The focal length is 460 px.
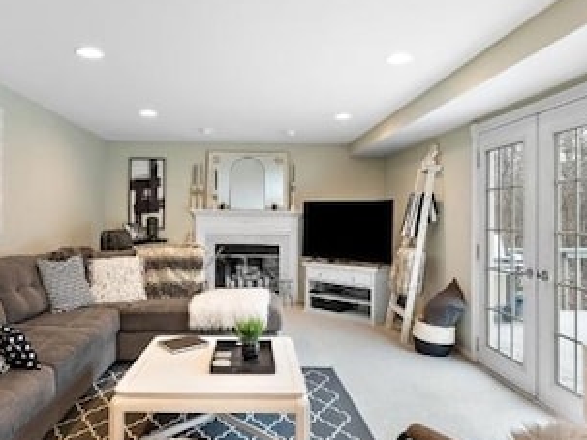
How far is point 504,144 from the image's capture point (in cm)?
376

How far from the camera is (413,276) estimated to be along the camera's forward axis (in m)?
4.77

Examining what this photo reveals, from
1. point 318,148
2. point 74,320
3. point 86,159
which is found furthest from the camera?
point 318,148

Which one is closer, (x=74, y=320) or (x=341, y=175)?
(x=74, y=320)

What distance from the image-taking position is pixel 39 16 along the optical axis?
237 centimetres

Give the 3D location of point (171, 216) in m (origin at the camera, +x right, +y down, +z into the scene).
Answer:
(-1.73, -0.05, 6.25)

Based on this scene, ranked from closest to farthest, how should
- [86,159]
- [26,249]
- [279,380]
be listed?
[279,380], [26,249], [86,159]

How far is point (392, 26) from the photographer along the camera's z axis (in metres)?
2.57

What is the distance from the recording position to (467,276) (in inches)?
169

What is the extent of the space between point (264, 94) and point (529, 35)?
2.02 m

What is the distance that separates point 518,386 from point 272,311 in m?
1.90

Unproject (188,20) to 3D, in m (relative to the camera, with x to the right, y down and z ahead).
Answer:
(-0.58, -1.06, 2.45)

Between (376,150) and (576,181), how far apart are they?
3.07 m

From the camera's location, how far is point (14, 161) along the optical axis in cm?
381

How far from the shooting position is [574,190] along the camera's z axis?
308cm

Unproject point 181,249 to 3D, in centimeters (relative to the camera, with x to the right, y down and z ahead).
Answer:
(-114, 29, 446)

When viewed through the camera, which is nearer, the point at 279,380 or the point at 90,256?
the point at 279,380

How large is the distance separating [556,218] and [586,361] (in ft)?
4.05

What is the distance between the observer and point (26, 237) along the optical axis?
4.05m

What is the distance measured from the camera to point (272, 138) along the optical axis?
235 inches

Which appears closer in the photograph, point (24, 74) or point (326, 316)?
point (24, 74)

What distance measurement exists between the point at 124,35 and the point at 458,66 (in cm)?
218

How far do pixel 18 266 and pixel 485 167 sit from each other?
3862 millimetres
